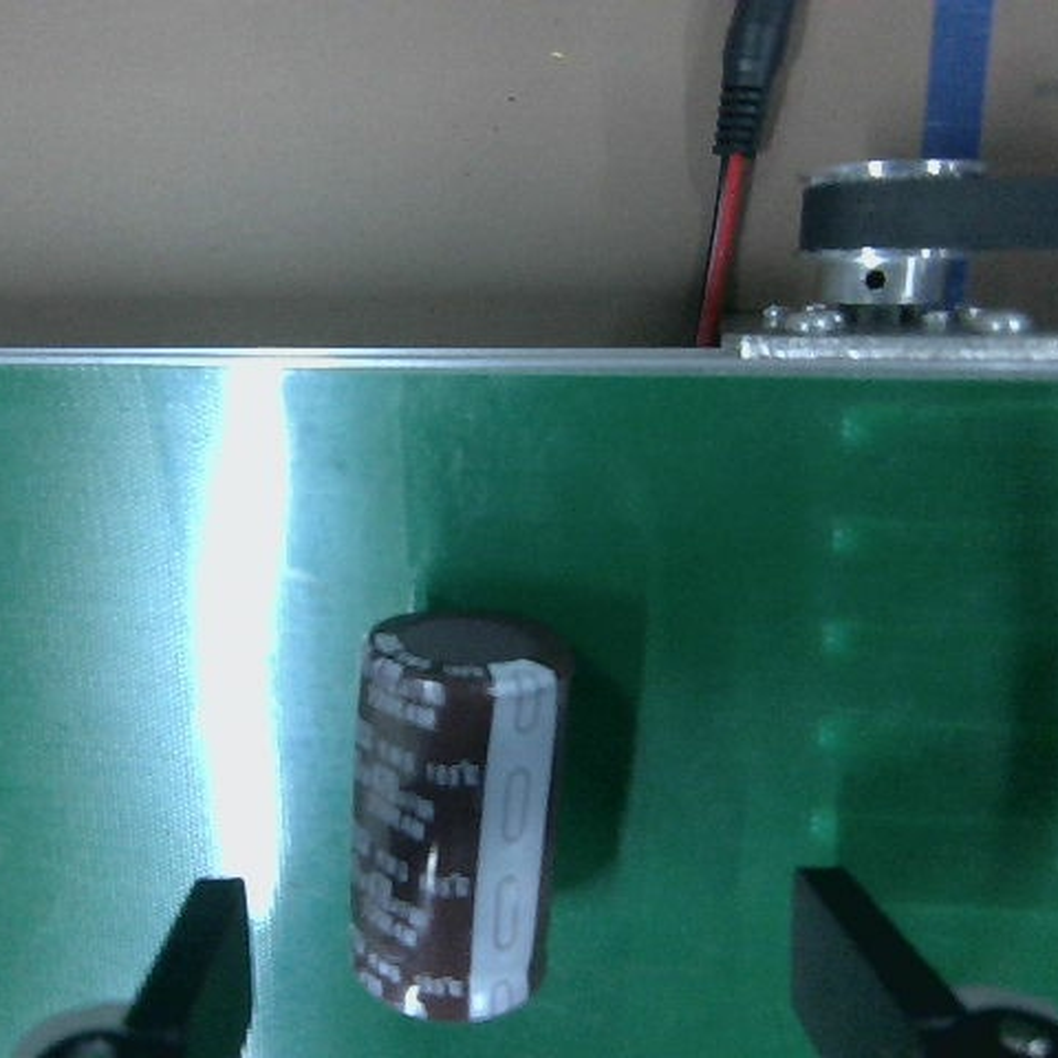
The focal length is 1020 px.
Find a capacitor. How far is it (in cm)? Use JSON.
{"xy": [461, 717], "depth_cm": 13.7}
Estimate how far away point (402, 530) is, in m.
0.162
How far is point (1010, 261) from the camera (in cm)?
18.9
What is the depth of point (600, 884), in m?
0.169
